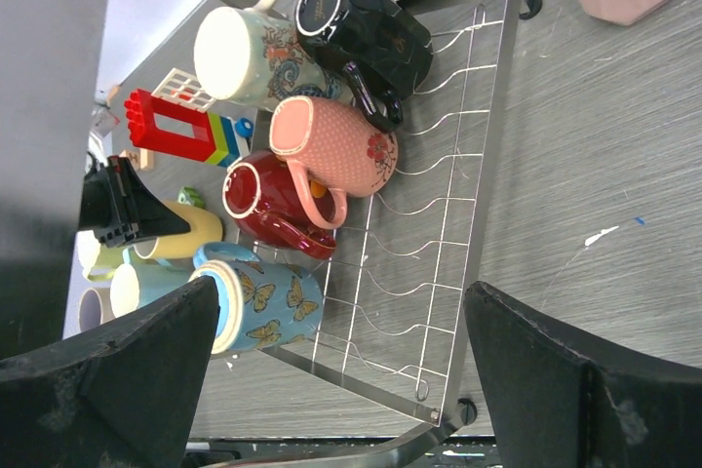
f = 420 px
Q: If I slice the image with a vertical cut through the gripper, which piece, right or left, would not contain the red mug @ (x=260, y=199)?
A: right
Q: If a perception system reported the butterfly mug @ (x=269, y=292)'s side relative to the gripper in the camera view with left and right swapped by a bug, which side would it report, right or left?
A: right
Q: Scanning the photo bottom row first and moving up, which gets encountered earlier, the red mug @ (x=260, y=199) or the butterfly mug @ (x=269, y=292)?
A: the butterfly mug
